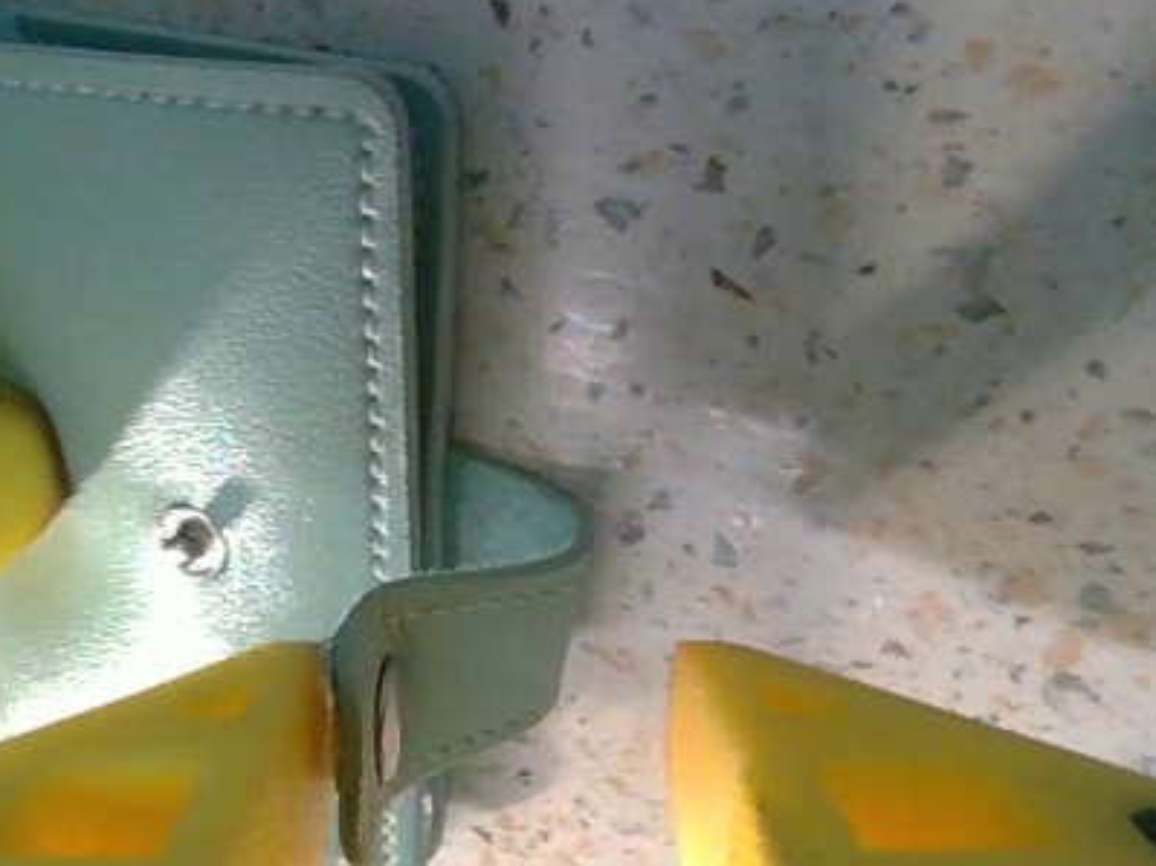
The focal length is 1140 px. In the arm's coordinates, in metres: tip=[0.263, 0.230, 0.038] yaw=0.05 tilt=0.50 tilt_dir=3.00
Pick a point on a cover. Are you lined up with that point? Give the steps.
Cover: pixel (146, 296)
Going straight down, the gripper lands at: (575, 599)
Offset right in the image ≈ -0.047 m
Offset up in the image ≈ 0.022 m
Image right, in the arm's axes = (cos(yaw), sin(yaw)) = (cos(0.05), sin(0.05)) = (0.999, 0.050)
Image up, in the arm's axes = (-sin(yaw), cos(yaw)) = (-0.050, 0.999)
Move = offset right · image right + offset up · image up = -0.047 · (0.999, 0.050) + 0.022 · (-0.050, 0.999) = (-0.048, 0.020) m
Goal = tip + move = (0.263, 0.230) + (-0.048, 0.020) = (0.215, 0.250) m
Length of the move = √((-0.048)² + 0.020²) = 0.052 m
Lined up (within 0.02 m)? 0.052 ≥ 0.02, so no
